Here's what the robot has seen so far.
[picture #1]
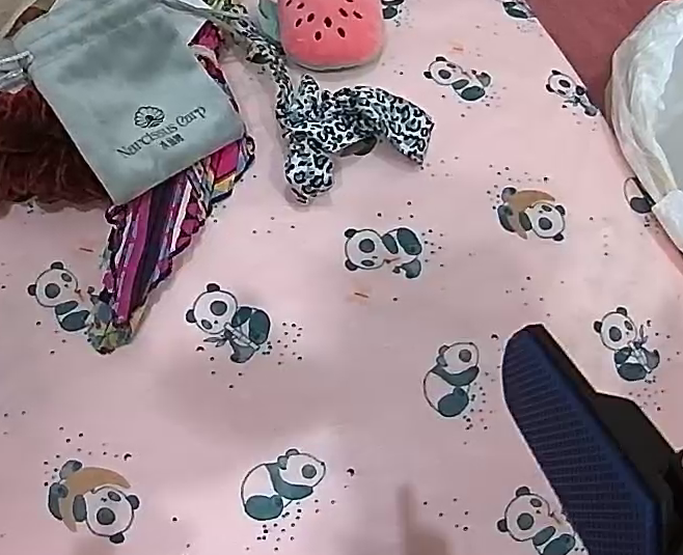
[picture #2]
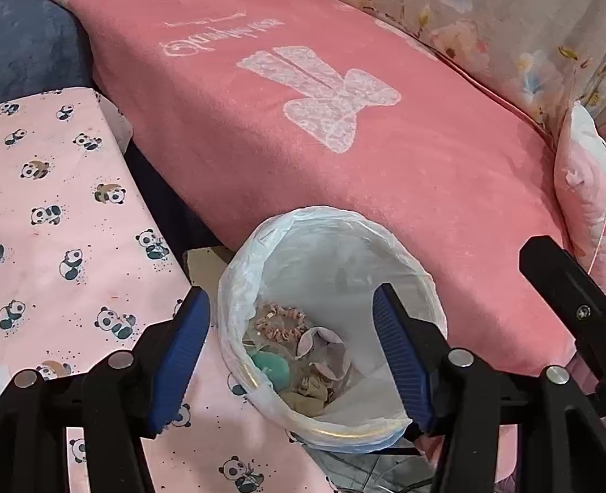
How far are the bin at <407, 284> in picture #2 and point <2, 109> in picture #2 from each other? That's roughly 59.3 centimeters.
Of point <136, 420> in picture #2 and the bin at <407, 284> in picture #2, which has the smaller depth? Point <136, 420> in picture #2, by the look of it.
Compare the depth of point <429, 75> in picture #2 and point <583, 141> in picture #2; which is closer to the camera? Point <583, 141> in picture #2 sits closer.
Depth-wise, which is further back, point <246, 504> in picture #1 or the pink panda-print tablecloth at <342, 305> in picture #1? My answer is the pink panda-print tablecloth at <342, 305> in picture #1.
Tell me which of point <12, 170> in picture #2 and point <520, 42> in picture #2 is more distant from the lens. That's point <520, 42> in picture #2.
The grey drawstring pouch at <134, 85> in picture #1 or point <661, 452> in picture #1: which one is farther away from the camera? The farther one is the grey drawstring pouch at <134, 85> in picture #1.
